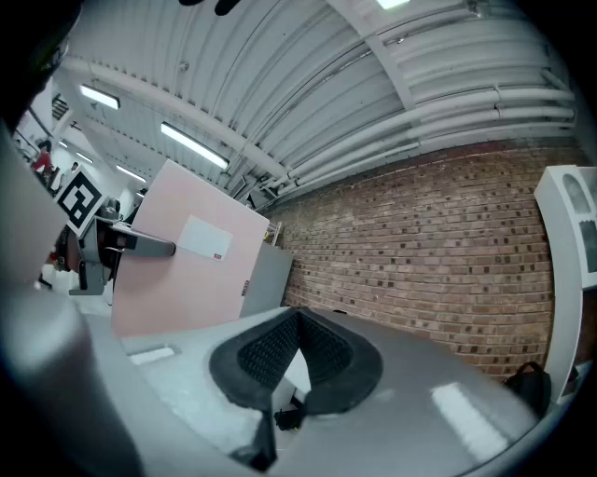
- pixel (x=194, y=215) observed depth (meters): 0.20
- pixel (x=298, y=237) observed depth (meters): 1.88
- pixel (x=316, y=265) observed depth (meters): 1.47
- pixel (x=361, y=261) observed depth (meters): 1.14
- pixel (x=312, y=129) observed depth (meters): 1.50
